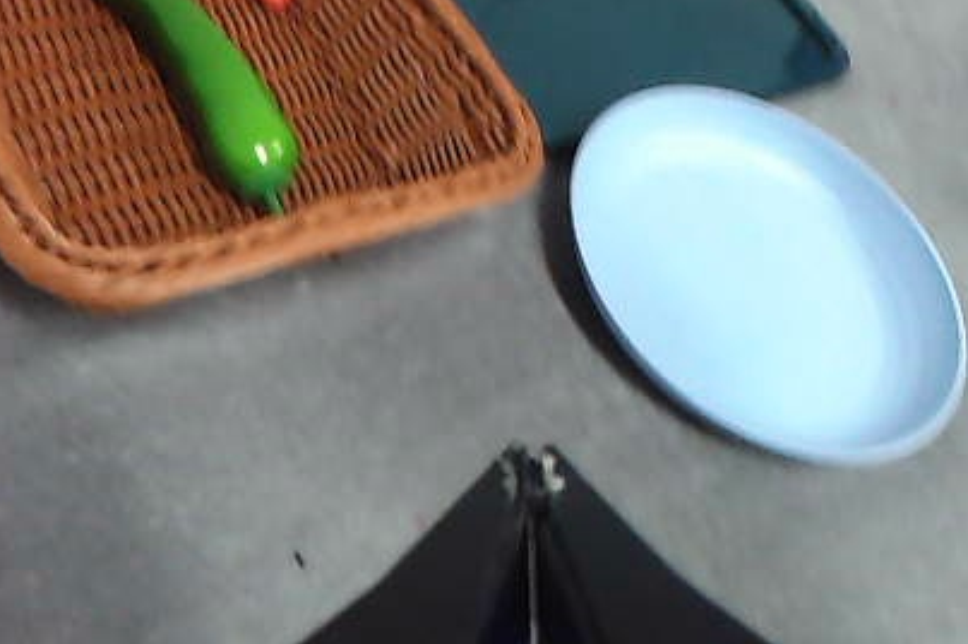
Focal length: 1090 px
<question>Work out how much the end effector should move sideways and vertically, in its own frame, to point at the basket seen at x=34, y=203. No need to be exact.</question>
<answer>To center the basket seen at x=34, y=203 on the tool axis, the gripper moves 14 centimetres to the left and 2 centimetres down.</answer>
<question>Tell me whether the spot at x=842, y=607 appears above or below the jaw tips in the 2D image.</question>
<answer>The spot at x=842, y=607 appears below the jaw tips in the 2D image.</answer>
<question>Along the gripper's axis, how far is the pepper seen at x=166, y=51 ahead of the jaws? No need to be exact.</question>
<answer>That'd be 29 centimetres.</answer>
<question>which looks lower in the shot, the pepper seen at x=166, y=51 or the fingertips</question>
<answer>The fingertips are lower in the shot.</answer>
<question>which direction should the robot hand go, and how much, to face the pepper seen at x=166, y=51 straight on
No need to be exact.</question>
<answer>Jog 13 centimetres to the left and 0 centimetres up.</answer>
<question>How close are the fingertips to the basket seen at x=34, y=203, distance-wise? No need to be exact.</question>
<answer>Looks like 23 centimetres.</answer>
